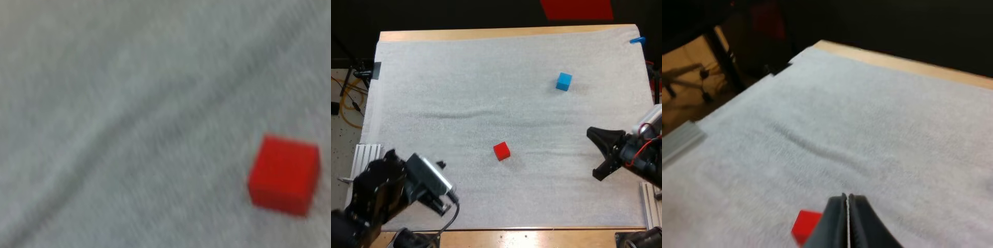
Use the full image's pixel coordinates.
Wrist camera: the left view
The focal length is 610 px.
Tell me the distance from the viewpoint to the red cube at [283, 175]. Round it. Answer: The red cube at [283, 175] sits about 40 cm away.
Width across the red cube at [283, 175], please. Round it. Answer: 5 cm
